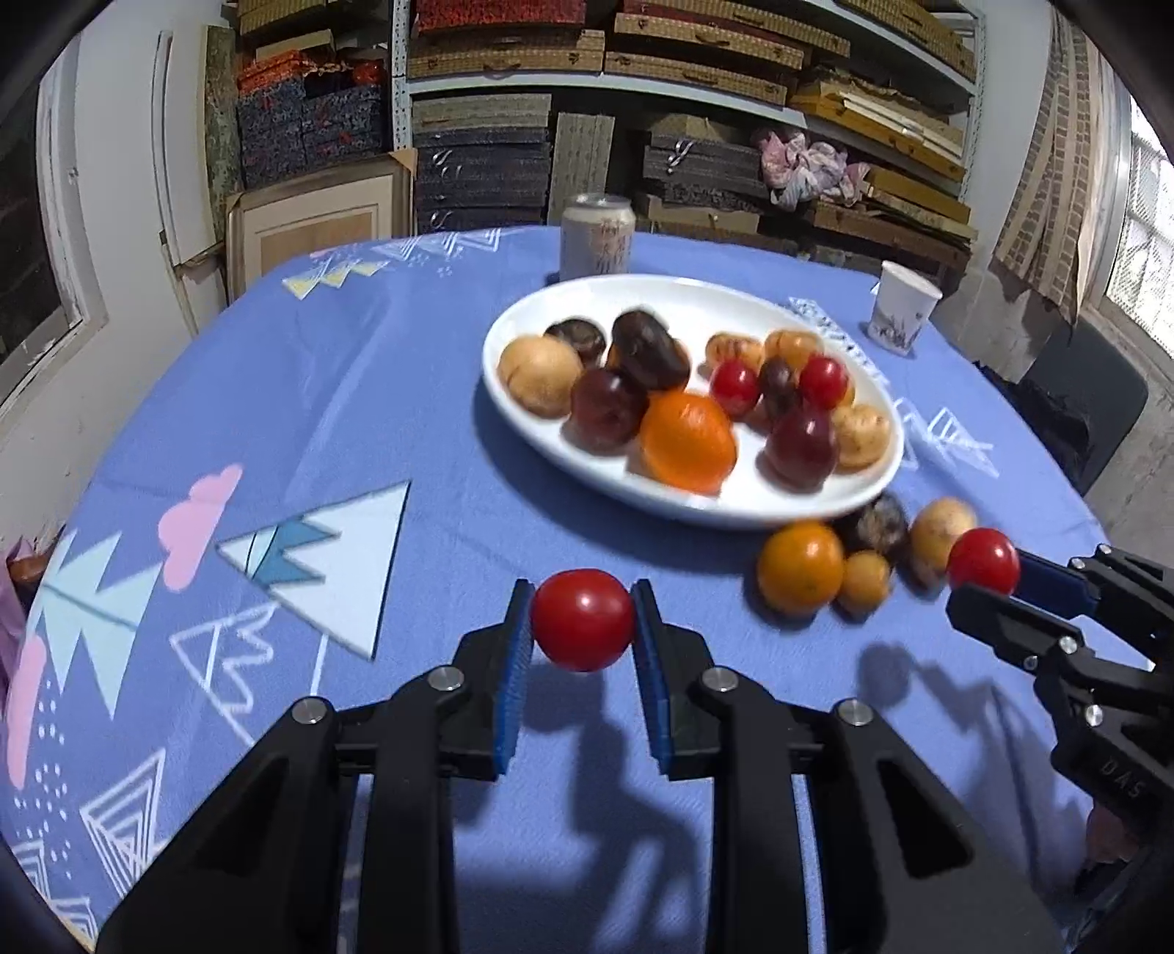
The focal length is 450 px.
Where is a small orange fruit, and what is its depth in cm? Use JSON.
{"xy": [687, 435], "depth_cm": 18.1}
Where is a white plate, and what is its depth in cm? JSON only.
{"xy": [695, 310], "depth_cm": 33.7}
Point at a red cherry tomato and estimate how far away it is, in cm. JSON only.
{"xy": [580, 614], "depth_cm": 10.4}
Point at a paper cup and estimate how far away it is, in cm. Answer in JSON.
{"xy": [907, 299], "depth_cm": 33.7}
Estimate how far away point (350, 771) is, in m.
0.061
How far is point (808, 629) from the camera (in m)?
0.169
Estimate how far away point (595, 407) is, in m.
0.204
